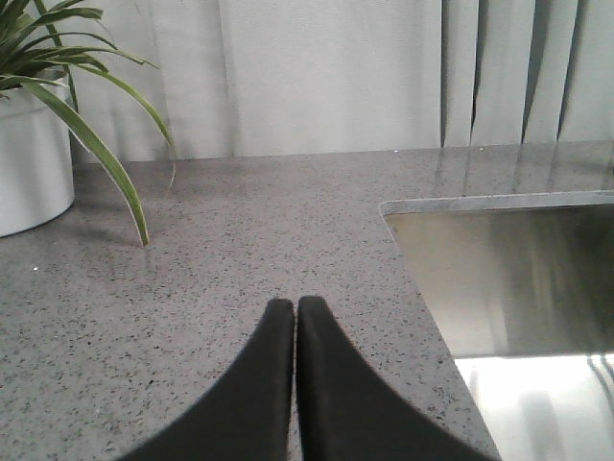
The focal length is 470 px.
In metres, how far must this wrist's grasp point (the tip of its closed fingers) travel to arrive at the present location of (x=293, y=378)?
0.03

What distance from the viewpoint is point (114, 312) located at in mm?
331

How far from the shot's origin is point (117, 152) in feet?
2.16

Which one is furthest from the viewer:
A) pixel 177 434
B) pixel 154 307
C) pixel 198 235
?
pixel 198 235

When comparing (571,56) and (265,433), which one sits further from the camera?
(571,56)

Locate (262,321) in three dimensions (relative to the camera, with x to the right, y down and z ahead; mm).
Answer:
(-7, 24, 101)

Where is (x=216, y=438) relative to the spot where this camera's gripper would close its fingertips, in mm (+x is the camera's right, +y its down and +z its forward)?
(-10, -1, -59)

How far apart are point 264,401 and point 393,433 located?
0.065ft

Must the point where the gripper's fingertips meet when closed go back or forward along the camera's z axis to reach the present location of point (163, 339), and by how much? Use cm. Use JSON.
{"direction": "forward", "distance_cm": 18.1}

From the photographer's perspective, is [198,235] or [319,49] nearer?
[198,235]

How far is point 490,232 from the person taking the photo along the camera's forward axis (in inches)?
19.16

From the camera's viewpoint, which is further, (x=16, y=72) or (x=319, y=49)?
(x=319, y=49)

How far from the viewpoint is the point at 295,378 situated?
101 mm

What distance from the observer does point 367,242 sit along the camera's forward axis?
16.23 inches

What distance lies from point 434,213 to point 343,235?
0.13m

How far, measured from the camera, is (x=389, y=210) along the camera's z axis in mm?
499

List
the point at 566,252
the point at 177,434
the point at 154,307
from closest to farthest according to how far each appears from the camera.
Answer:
the point at 177,434 < the point at 154,307 < the point at 566,252

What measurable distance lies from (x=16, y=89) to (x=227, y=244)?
0.759 feet

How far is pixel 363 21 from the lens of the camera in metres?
0.59

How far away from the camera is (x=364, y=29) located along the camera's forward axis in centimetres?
59.6

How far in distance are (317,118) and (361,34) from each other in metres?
0.12

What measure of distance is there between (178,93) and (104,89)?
0.10m

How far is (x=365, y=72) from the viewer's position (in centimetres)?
61.7

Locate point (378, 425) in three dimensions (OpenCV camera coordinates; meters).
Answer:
(0.012, 0.030, 0.065)

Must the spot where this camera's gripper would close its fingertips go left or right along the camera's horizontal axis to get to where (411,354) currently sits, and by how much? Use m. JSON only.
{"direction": "right", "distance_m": 0.069}

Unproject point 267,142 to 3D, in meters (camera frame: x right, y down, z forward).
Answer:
(-0.036, -0.094, 0.653)

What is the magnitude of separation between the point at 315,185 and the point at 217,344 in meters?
0.28
